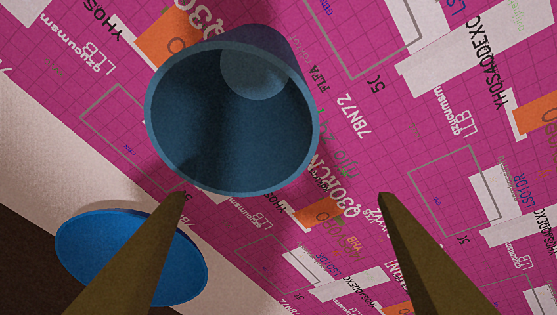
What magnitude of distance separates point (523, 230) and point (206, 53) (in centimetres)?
31.8

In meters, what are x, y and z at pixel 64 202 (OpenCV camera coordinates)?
(-0.208, 0.044, 0.299)

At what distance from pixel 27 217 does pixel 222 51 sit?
27.9 centimetres

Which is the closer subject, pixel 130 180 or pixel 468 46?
pixel 468 46

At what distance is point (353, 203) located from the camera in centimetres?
27.9

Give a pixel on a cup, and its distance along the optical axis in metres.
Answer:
(234, 113), 0.204 metres

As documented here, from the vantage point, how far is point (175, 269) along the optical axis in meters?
0.34

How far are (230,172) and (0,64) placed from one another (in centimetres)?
19.8

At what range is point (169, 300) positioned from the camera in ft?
1.11

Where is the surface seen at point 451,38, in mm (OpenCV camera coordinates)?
(110, -76, 195)

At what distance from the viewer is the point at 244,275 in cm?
35.0

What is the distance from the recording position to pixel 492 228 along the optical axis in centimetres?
28.6

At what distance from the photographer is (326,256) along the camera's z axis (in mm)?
323

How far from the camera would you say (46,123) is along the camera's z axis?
0.816 feet

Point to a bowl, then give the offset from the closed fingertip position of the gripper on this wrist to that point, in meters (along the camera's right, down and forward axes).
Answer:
(106, 237), offset (-0.179, 0.069, 0.209)

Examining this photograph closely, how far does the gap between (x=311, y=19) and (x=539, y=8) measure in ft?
0.44

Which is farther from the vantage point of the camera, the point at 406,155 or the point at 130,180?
the point at 130,180

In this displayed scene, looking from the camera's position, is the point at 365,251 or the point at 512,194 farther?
the point at 365,251

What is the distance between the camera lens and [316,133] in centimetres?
13.4
